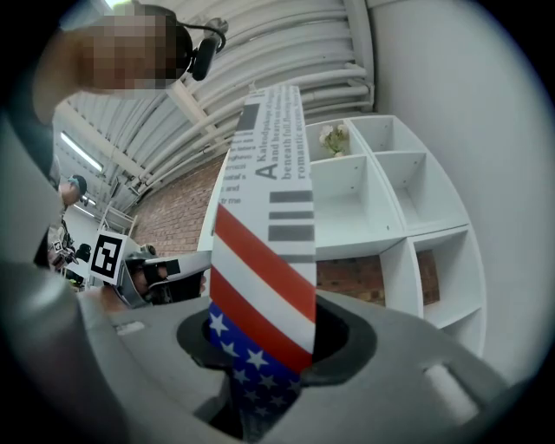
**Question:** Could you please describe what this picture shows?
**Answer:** A gripper holds an item printed with text and a stars-and-stripes pattern, in a room with a brick wall and people off to the left.

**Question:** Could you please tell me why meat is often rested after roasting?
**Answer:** Resting helps the meat keep more of its juices when it is cut.

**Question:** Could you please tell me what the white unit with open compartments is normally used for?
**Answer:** Storing and displaying things

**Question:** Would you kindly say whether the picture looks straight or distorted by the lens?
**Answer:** It looks distorted, with a strong fisheye curve and dark corners.

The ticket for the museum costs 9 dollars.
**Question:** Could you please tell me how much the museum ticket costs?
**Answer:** The museum ticket costs 9 dollars.

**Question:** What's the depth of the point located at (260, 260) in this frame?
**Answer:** 56 mm

